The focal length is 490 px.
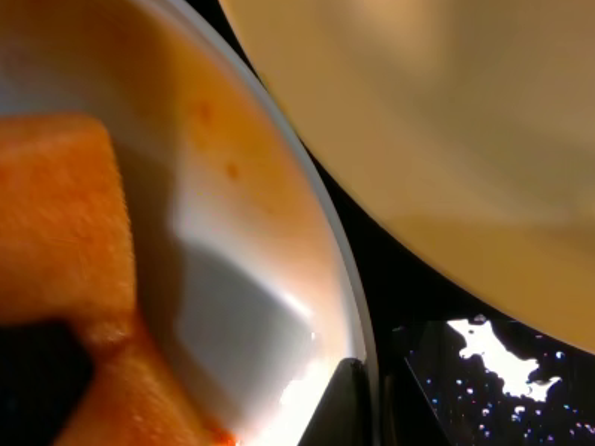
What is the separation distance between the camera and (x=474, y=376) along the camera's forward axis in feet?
0.329

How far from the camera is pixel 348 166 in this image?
3.11 inches

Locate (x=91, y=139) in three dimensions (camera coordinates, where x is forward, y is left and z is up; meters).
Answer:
(0.093, 0.037, 0.015)

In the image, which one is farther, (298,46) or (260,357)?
(260,357)

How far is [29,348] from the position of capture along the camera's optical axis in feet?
0.301

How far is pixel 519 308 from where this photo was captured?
0.251 feet

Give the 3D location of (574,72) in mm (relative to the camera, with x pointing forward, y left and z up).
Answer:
(76, -47, 26)

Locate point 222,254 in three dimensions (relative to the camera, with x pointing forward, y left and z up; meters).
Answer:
(0.108, 0.016, -0.007)

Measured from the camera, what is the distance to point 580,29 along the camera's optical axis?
0.242 feet

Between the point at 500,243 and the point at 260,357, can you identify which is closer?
the point at 500,243

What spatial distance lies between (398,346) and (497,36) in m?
0.066

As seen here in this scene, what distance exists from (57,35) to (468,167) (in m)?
0.089

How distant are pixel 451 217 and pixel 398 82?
0.082 feet

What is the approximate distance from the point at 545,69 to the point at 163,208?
0.267 feet

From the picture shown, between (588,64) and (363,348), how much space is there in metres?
0.067

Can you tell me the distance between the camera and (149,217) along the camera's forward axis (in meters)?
0.111

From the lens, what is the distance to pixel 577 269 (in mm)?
78

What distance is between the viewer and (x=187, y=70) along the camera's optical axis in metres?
0.099

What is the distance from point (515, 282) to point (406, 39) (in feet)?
0.150

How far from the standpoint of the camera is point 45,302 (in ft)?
0.306

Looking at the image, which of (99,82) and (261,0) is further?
(99,82)
